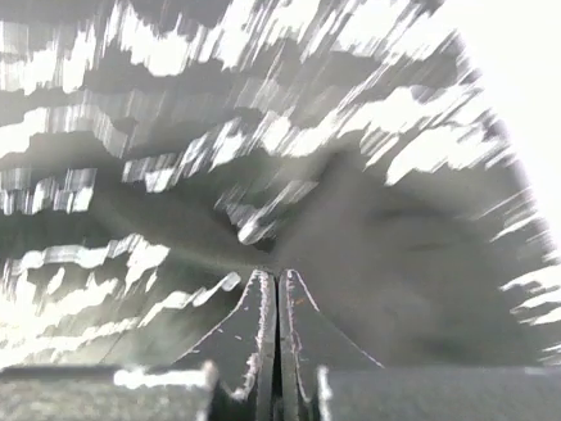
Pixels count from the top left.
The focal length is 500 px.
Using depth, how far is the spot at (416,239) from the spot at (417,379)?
0.375 m
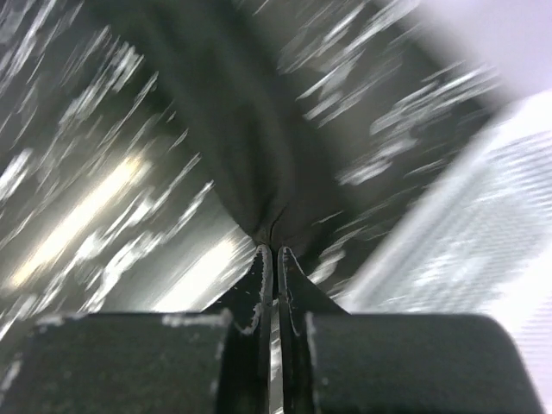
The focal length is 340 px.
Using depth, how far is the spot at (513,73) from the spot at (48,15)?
0.597 m
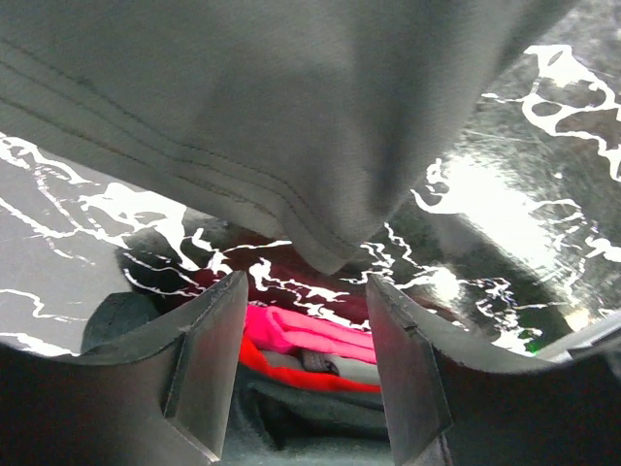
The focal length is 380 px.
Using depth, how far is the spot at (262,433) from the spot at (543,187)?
0.161 m
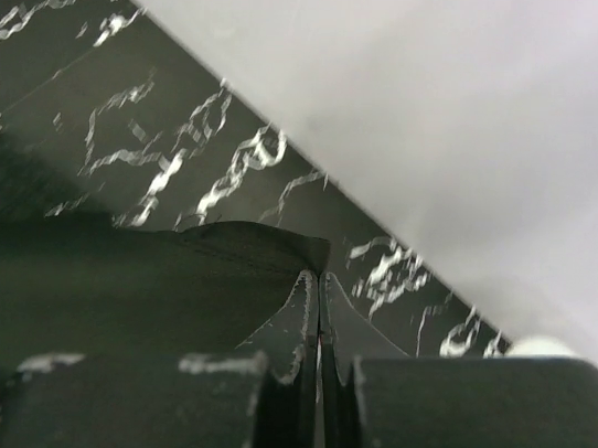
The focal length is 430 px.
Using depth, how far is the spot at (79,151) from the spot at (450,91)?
0.226 m
